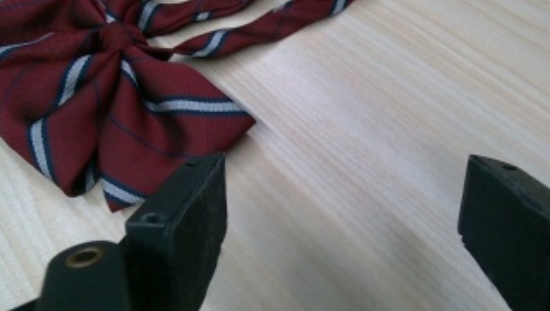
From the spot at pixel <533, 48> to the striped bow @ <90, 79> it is 18 centimeters.
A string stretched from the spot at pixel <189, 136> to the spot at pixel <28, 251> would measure 7 centimeters.
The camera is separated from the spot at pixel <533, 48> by 15 centimeters.
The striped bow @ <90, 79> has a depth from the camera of 15 centimeters.
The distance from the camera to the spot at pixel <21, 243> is 14 centimeters.
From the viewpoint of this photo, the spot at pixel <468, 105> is 14 centimeters away.
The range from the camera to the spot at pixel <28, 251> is 14 centimeters.
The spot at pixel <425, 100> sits 14 centimeters from the camera.
